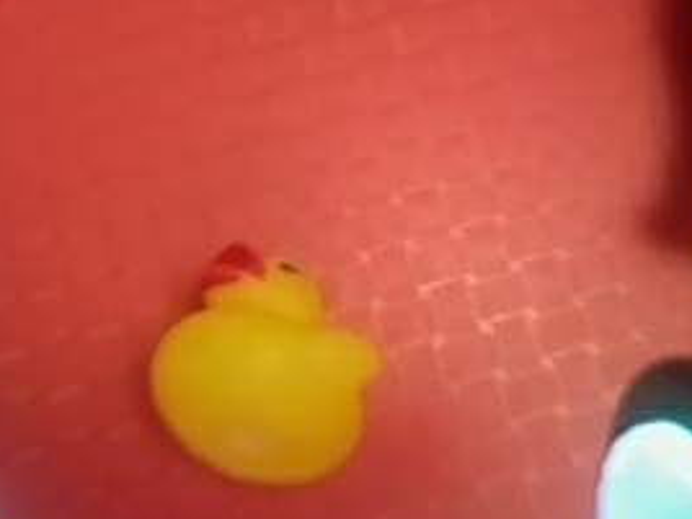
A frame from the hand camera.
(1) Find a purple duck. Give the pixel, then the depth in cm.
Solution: no purple duck in view
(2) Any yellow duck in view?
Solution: yep
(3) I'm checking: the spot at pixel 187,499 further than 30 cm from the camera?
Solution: nope
